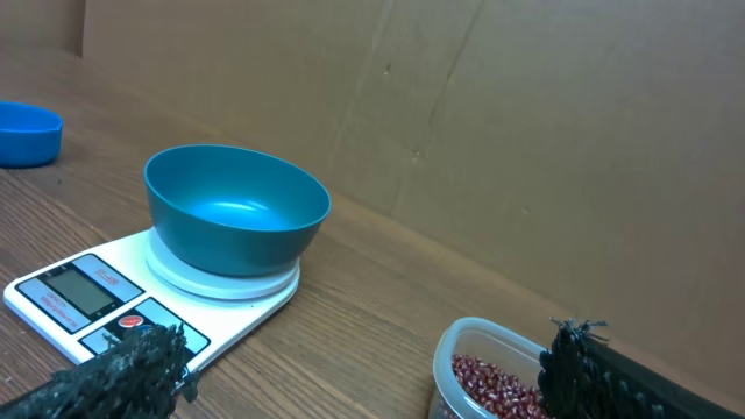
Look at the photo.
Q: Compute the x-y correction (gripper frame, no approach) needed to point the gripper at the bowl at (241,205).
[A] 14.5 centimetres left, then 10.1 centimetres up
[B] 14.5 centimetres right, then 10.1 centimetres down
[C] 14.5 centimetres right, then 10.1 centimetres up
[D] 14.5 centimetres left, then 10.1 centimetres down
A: D
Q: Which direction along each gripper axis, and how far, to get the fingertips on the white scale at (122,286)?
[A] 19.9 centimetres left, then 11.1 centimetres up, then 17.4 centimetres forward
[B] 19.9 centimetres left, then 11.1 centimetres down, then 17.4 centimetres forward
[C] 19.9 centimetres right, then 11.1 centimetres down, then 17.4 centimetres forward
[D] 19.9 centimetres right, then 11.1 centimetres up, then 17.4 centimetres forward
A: B
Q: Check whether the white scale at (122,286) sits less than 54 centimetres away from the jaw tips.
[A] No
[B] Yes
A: B
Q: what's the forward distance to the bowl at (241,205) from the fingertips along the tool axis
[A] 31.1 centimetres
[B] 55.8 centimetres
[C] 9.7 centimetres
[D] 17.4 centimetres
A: A
